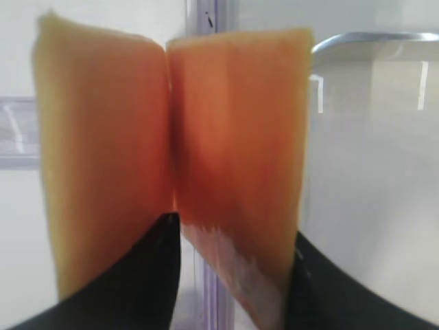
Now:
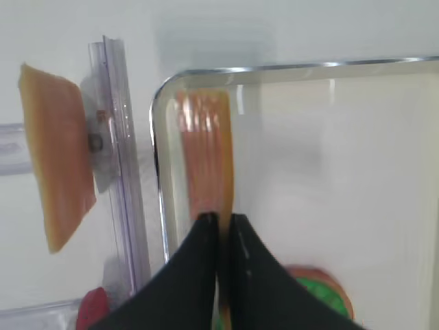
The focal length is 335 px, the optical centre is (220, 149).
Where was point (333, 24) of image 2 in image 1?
out of view
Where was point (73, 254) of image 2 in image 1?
hidden
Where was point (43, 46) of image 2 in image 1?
out of view
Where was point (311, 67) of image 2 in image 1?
out of view
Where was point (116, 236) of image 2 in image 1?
[195, 262]
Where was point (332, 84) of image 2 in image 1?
out of view
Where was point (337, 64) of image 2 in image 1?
out of view
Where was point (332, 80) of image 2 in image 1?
out of view
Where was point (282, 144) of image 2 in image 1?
out of view
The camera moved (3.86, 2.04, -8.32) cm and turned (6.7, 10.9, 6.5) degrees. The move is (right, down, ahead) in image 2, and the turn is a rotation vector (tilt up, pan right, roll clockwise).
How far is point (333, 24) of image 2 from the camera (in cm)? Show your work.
Match in image 1: out of view, so can't triangulate
Depth ≈ 24.9 cm
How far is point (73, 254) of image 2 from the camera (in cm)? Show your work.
Match in image 1: hidden, so can't triangulate
Depth ≈ 25.0 cm
